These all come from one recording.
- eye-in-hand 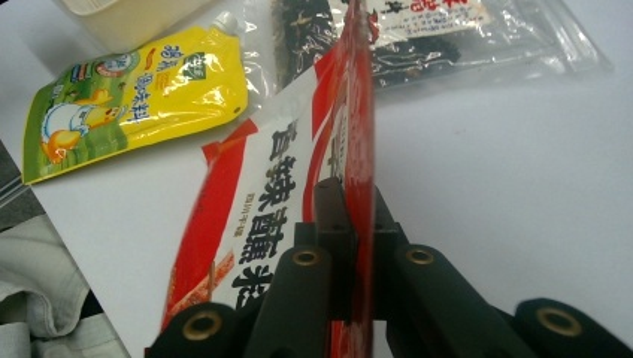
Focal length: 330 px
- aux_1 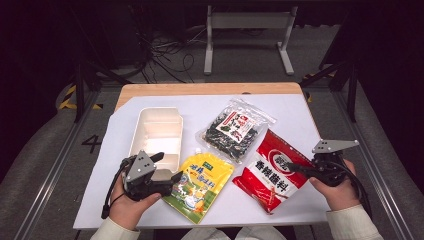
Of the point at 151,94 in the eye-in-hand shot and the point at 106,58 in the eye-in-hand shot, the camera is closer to the point at 151,94 in the eye-in-hand shot.
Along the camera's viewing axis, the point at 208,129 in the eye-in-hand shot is 27.1 cm out.
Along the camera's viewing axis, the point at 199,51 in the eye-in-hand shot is 29.4 cm out.
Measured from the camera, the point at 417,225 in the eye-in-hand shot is 20.3 cm away.
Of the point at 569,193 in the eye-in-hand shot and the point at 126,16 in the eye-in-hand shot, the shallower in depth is the point at 569,193 in the eye-in-hand shot.
